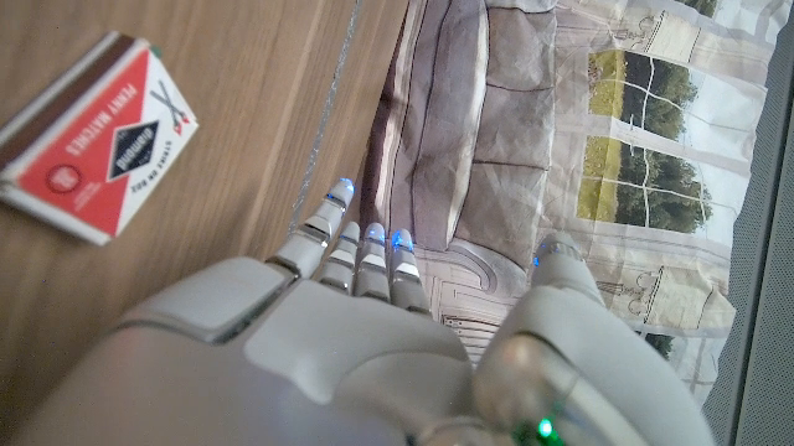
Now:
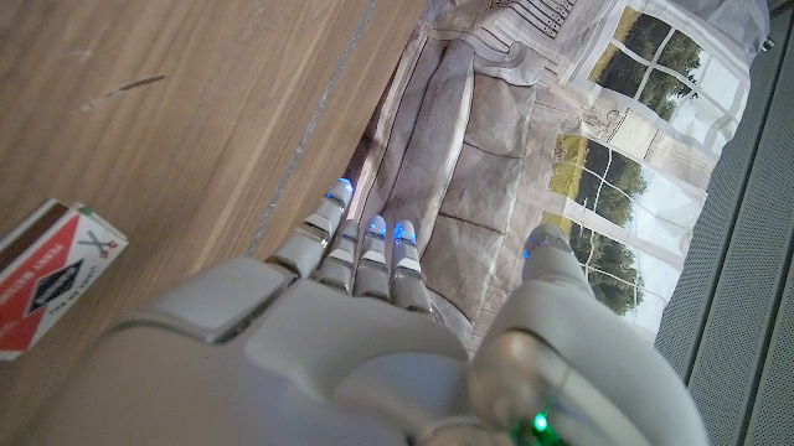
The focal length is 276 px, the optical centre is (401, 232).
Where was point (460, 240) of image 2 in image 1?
[501, 185]
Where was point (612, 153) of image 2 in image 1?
[653, 61]
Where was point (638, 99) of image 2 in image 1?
[673, 0]
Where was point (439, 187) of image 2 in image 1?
[468, 136]
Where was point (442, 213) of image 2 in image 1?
[476, 161]
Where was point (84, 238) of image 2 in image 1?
[157, 90]
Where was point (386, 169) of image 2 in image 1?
[410, 126]
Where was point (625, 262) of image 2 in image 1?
[686, 176]
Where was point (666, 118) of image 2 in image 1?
[709, 13]
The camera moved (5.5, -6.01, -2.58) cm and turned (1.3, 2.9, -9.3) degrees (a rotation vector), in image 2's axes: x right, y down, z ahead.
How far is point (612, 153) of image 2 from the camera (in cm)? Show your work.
In image 1: (653, 61)
Lens distortion: small, but non-square pixels can throw off triangulation
Estimated depth ≈ 62.1 cm
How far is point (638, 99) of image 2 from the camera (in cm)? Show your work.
In image 1: (673, 0)
Lens distortion: small, but non-square pixels can throw off triangulation
Estimated depth ≈ 66.9 cm
